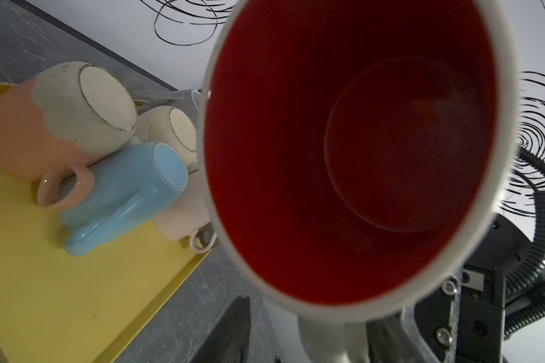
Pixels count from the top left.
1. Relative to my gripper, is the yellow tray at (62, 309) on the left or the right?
left
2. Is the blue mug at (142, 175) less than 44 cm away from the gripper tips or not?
Yes
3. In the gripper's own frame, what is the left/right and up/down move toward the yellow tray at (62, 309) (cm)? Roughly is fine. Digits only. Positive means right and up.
[-22, -14]
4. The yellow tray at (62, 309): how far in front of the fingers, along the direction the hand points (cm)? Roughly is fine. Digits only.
10
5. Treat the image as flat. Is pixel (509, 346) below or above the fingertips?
Below
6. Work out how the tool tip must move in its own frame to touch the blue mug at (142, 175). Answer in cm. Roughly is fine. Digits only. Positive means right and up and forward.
[-17, -6, 18]
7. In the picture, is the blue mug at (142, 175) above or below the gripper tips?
Above
